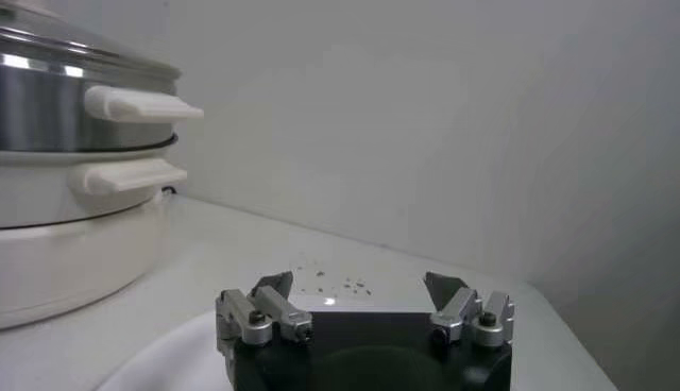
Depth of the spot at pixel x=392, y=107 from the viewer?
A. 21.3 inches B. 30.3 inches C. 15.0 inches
A
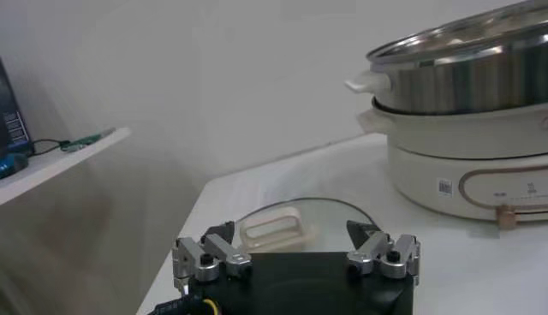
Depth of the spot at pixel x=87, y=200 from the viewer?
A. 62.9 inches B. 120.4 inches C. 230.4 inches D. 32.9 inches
D
